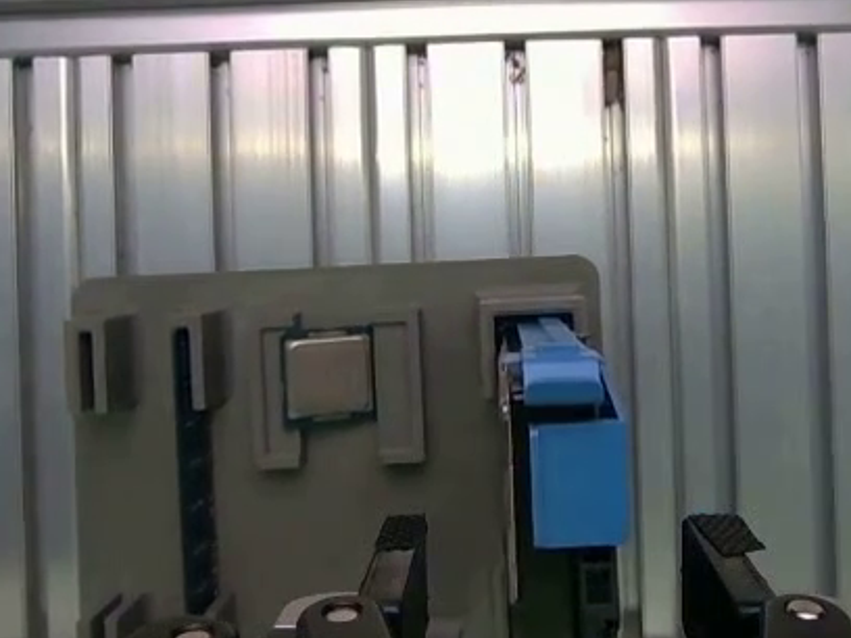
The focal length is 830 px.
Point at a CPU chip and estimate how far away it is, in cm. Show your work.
Position in the image: (326, 378)
Edge pixels: (284, 374), (372, 374)
Apparent size = 372 − 284 = 88 px
True size ≈ 3.3 cm
Distance = focal length × true size ÷ apparent size = 830 × 3.3 ÷ 88 = 31.1 cm
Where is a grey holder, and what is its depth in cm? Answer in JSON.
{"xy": [136, 557], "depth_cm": 32.3}
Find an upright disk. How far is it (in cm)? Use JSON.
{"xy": [572, 474], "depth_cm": 17.5}
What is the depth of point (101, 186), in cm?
33.5
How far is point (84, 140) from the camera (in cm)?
33.5
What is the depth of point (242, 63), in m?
0.336
